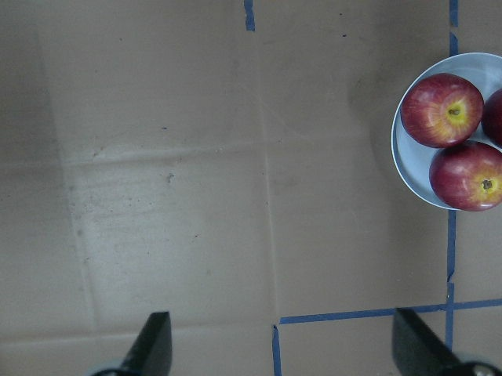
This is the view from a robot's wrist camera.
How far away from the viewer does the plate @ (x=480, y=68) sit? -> Roughly 42.4 cm.
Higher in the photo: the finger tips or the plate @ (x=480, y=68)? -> In the photo, the plate @ (x=480, y=68) appears higher than the finger tips.
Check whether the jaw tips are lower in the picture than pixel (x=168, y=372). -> No.
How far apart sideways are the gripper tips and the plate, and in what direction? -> Best guess: 25.3 cm to the right.
